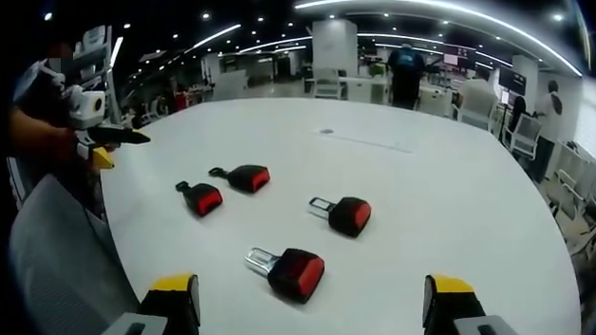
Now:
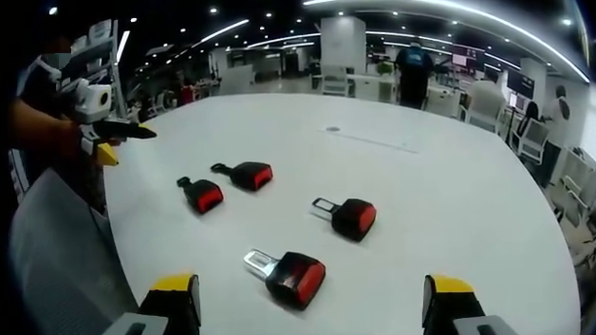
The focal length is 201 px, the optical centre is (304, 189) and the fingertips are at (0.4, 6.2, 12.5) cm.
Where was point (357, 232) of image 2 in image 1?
[353, 228]
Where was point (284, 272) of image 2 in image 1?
[284, 268]
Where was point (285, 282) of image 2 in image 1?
[286, 276]
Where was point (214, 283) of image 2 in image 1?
[215, 281]
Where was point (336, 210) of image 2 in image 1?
[332, 208]
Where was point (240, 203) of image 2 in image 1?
[239, 205]
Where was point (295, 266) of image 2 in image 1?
[295, 261]
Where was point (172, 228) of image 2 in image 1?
[171, 231]
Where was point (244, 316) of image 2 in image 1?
[246, 312]
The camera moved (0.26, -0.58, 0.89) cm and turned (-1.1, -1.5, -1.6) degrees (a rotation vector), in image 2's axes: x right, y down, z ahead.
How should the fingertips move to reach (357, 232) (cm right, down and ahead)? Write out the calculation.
Match in image 1: (353, 228)
Lens distortion: small
With the camera's turn undone = (353, 228) rotated by (1.1, 1.5, 1.6) degrees = (357, 226)
Parallax in y = 226 - 232 = -6 px, too small to triangulate
Estimated depth ~ 23.5 cm
Right of the camera ~ 6.4 cm
Down from the camera ~ 5.3 cm
Offset = (right, down, depth) - fingertips = (6.4, 5.3, 23.5) - (0.4, 6.2, 12.5) = (6.0, -0.9, 11.0) cm
Between the fingers? no
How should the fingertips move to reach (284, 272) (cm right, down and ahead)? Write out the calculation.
Match in image 1: (284, 268)
Lens distortion: small
With the camera's turn undone = (284, 268) rotated by (1.1, 1.5, 1.6) degrees = (287, 263)
Parallax in y = 263 - 272 = -9 px, too small to triangulate
Estimated depth ~ 18.0 cm
Right of the camera ~ -2.0 cm
Down from the camera ~ 8.1 cm
Offset = (right, down, depth) - fingertips = (-2.0, 8.1, 18.0) - (0.4, 6.2, 12.5) = (-2.4, 1.9, 5.5) cm
Between the fingers? no
